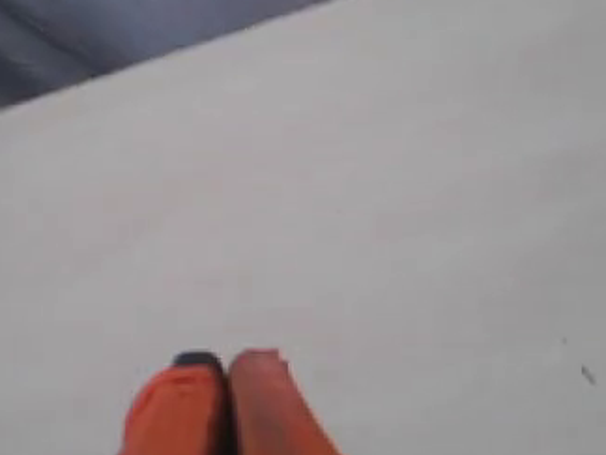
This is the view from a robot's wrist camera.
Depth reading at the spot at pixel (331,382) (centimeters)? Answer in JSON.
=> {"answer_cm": 37.7}
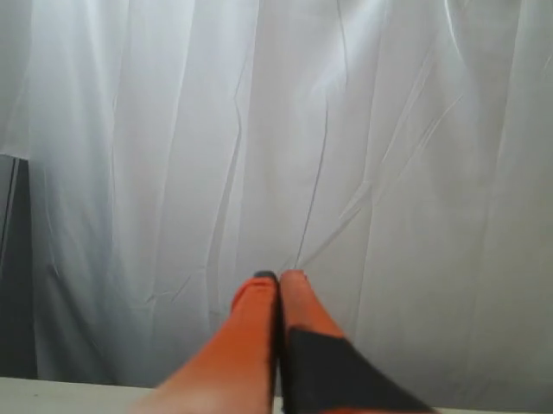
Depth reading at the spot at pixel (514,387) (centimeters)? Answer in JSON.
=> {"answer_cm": 77.9}
